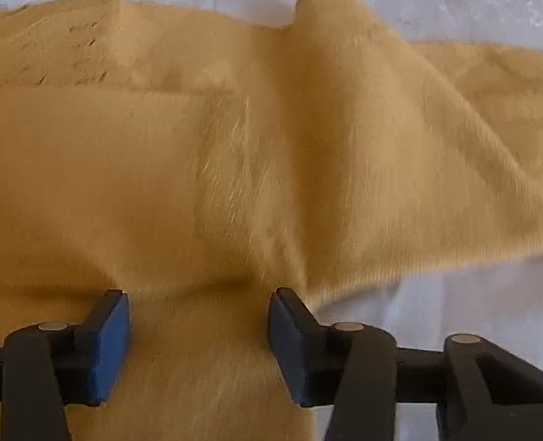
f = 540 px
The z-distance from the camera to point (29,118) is 18.8 cm.
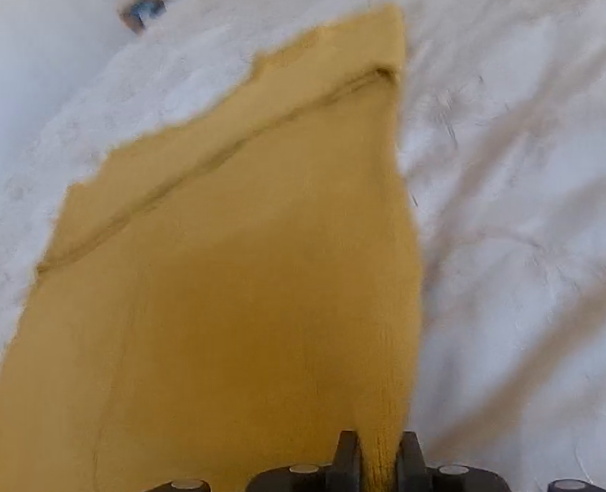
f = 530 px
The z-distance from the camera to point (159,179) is 45.8 cm.
